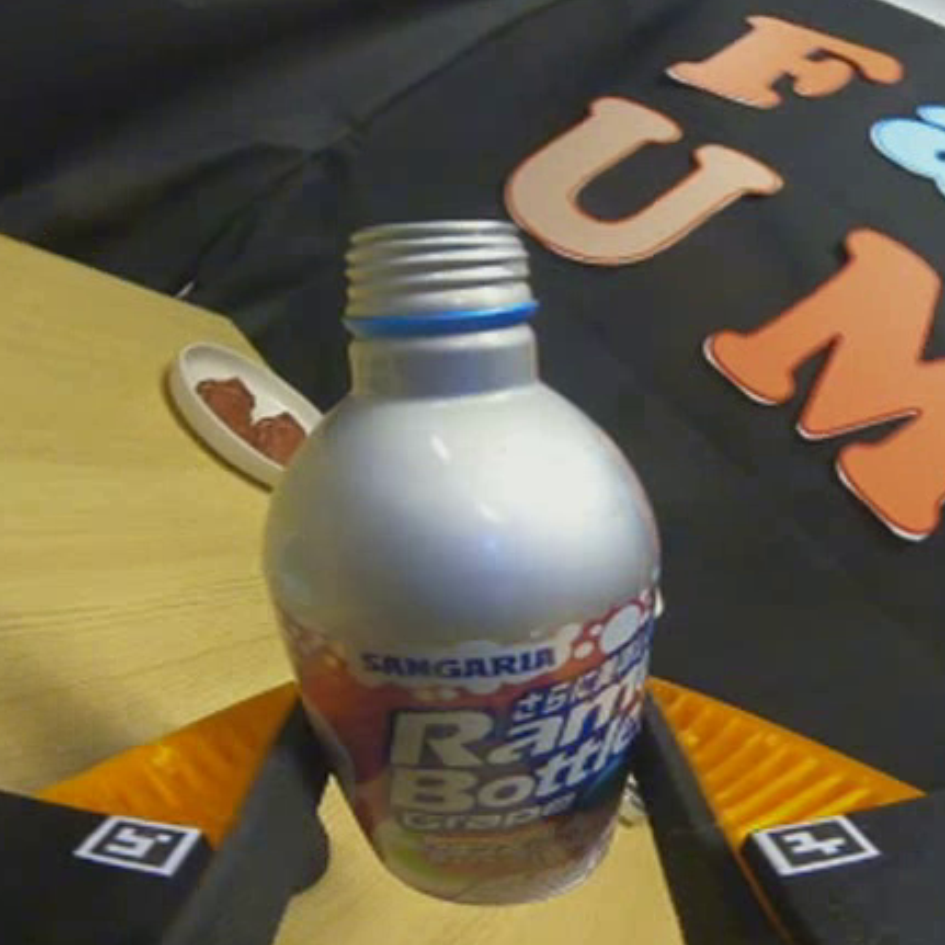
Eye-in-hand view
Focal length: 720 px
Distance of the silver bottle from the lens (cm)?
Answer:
roughly 9.2 cm
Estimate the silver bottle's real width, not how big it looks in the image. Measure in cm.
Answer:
roughly 5.8 cm
